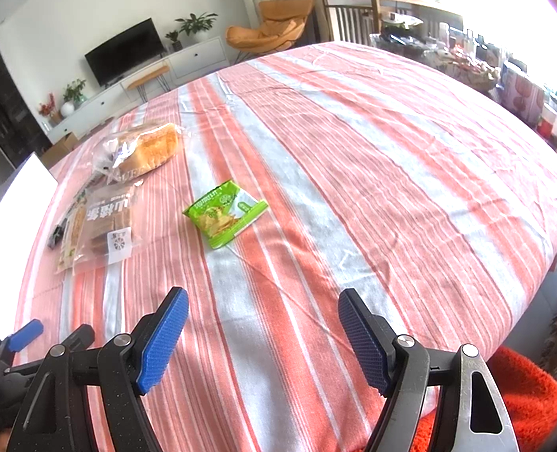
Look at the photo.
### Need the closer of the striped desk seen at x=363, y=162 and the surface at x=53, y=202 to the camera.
The striped desk seen at x=363, y=162.

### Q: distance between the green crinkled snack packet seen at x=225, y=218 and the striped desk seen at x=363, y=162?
14.1cm.

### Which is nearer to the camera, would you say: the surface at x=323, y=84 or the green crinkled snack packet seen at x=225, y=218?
The green crinkled snack packet seen at x=225, y=218.

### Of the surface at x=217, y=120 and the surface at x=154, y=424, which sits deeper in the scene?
The surface at x=217, y=120.

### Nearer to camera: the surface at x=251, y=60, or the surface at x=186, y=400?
The surface at x=186, y=400.

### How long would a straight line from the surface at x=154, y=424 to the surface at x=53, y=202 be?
46.0cm.

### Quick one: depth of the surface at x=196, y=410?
11.6cm.

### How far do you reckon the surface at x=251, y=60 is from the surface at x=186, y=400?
70.1cm.

